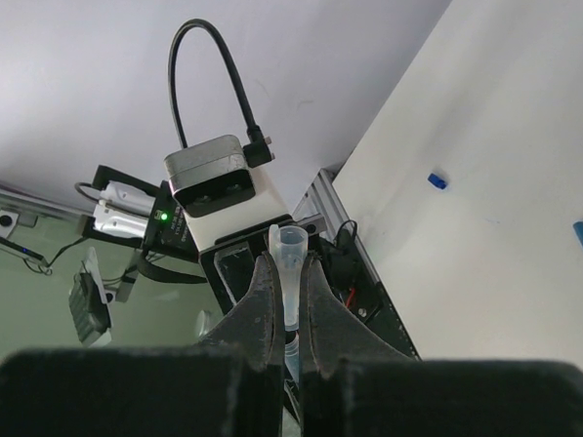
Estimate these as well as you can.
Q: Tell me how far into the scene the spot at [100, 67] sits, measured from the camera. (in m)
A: 0.75
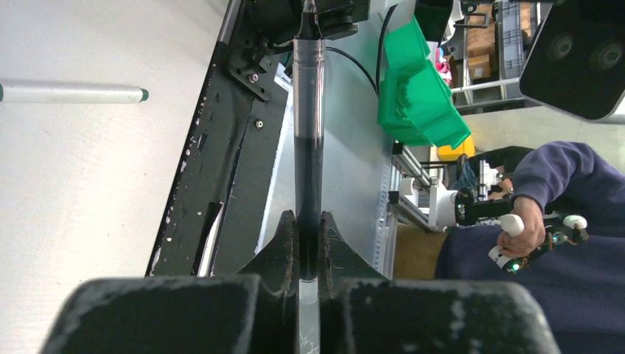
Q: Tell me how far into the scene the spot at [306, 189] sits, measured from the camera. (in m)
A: 0.11
